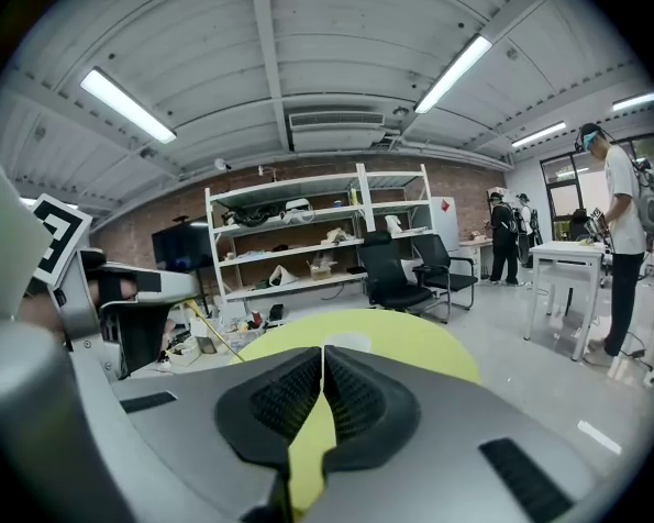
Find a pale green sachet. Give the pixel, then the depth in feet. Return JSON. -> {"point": null, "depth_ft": null}
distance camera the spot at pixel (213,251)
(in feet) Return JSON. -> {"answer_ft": 6.4}
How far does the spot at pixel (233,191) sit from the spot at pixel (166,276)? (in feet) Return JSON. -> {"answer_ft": 7.7}
